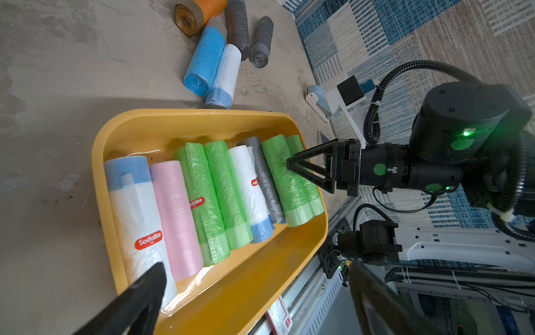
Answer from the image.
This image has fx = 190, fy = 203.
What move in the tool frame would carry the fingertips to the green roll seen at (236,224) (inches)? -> left by 1.2 inches / down by 4.1 inches / forward by 5.4 inches
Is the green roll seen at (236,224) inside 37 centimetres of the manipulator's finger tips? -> yep
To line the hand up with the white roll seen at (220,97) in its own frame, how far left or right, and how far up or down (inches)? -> left by 2.5 inches / up by 1.5 inches
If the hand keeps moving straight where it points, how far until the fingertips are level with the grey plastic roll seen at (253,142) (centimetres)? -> approximately 25.1 centimetres
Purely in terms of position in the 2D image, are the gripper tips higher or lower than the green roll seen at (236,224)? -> lower
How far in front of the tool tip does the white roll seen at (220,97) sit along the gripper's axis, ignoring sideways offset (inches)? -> approximately 10.4 inches
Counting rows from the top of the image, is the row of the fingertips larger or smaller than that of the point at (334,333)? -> smaller
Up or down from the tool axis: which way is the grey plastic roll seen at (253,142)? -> down
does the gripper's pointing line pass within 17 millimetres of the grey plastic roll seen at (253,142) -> nope
